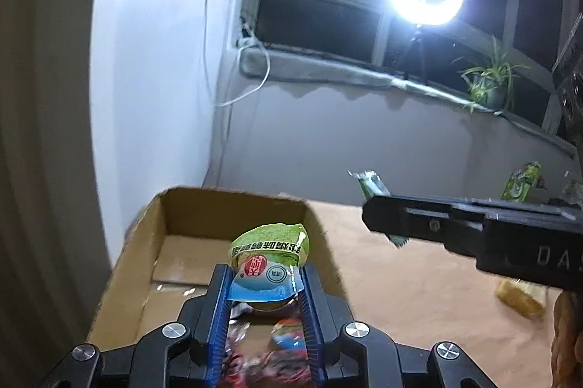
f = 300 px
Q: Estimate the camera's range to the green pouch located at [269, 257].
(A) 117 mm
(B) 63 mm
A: A
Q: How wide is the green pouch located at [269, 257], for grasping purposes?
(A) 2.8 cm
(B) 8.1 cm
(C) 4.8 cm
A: A
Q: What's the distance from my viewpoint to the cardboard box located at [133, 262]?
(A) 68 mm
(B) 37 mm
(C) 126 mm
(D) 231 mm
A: D
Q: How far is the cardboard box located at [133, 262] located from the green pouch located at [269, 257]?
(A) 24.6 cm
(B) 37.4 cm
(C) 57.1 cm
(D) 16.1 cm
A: D
